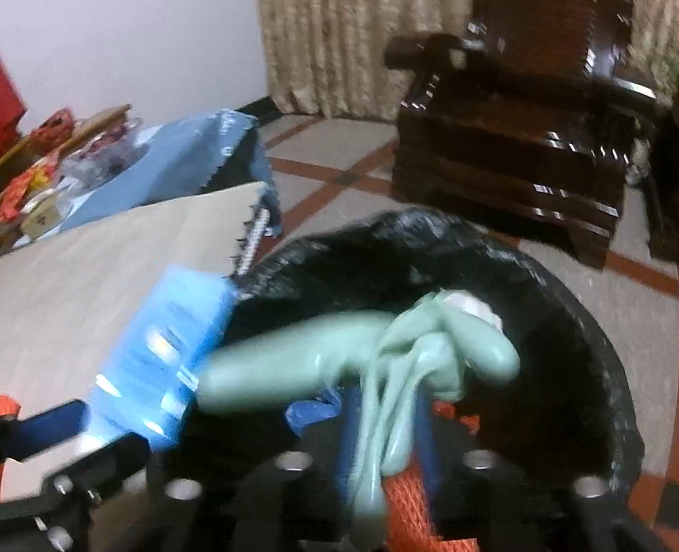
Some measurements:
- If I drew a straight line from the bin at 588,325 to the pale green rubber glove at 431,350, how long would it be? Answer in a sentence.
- The direct distance between the bin at 588,325 and the pale green rubber glove at 431,350 works out to 0.168 m.
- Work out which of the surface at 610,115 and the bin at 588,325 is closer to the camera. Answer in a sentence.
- Of the surface at 610,115 and the bin at 588,325, the shallower in depth is the bin at 588,325.
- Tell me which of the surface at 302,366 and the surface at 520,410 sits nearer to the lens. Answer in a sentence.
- Of the surface at 520,410 and the surface at 302,366, the one nearer the lens is the surface at 302,366.
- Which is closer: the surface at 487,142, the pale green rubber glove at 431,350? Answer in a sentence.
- Of the surface at 487,142 and the pale green rubber glove at 431,350, the shallower in depth is the pale green rubber glove at 431,350.
